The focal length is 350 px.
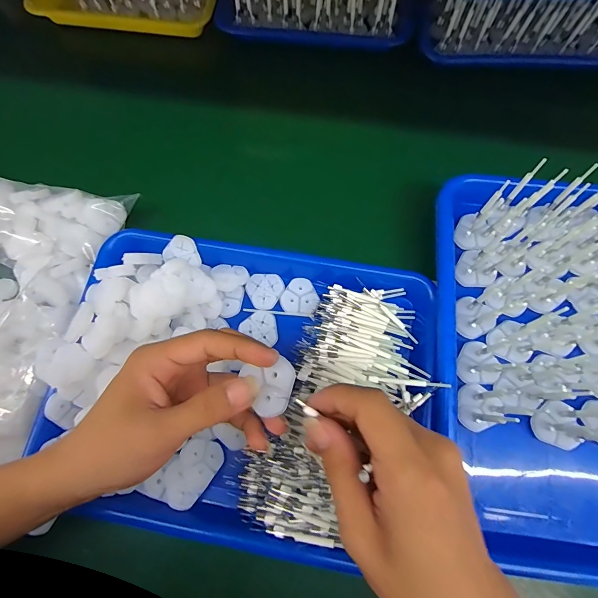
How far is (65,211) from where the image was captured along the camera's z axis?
1.160ft

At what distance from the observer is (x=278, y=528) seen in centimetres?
26.9

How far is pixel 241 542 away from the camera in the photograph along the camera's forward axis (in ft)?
0.898

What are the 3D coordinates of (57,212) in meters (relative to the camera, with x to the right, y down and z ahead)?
(-0.244, -0.087, 0.353)

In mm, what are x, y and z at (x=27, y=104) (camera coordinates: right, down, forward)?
(-444, -318, 574)

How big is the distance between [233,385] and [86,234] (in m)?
0.249

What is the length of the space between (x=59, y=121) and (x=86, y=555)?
665 millimetres

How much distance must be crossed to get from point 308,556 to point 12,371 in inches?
11.16

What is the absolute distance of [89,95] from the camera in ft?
1.971

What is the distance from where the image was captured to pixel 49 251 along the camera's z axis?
0.338m

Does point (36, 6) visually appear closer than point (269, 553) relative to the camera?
No

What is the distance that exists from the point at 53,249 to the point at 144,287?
118 mm

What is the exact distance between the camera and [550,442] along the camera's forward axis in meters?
0.289

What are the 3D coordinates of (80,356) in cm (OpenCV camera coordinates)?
(-18.5, 4.9, 29.7)

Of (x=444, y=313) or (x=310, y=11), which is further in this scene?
(x=310, y=11)

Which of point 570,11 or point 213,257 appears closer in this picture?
point 213,257

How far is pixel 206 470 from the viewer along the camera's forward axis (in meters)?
0.292

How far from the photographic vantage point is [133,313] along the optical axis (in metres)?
0.303

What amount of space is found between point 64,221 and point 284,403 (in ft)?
0.991

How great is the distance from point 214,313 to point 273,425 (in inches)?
5.70

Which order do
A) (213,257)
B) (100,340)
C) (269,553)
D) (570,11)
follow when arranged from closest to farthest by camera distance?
(269,553)
(100,340)
(213,257)
(570,11)

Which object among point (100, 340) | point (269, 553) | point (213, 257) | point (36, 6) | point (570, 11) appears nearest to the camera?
point (269, 553)

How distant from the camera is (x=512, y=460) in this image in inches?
11.65
